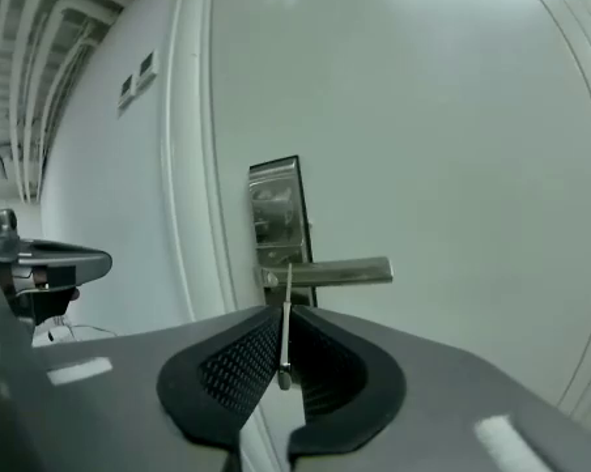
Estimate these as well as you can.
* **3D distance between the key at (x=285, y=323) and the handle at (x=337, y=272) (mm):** 77
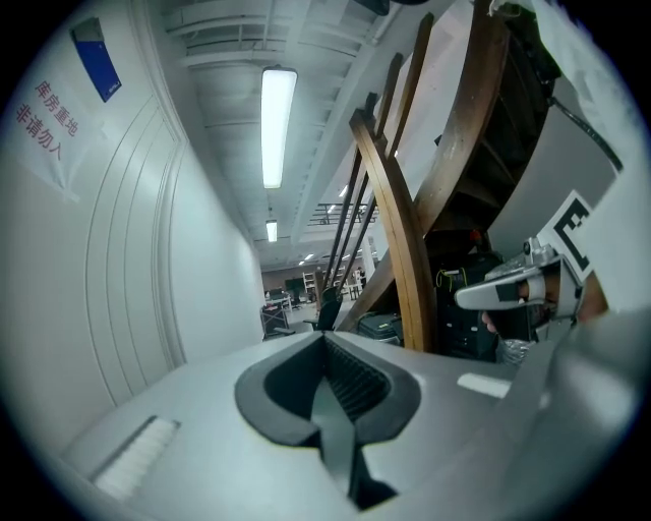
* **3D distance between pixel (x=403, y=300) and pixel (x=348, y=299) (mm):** 3074
